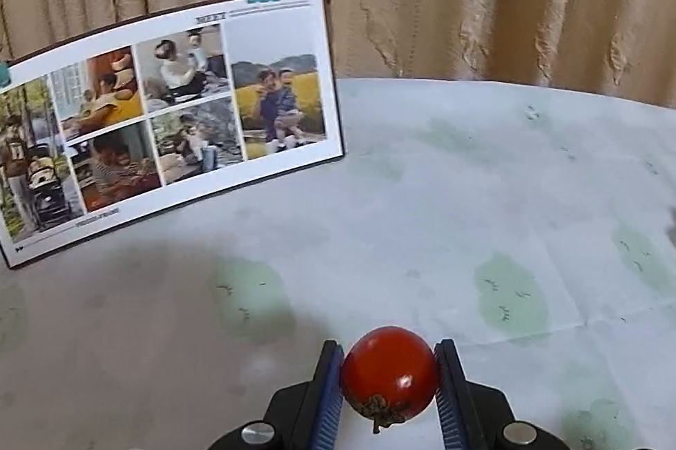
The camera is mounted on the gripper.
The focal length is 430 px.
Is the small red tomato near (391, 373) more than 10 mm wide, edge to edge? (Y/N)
Y

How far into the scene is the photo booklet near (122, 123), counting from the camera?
Approximately 248 mm

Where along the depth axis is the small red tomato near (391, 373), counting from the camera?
Approximately 110 mm

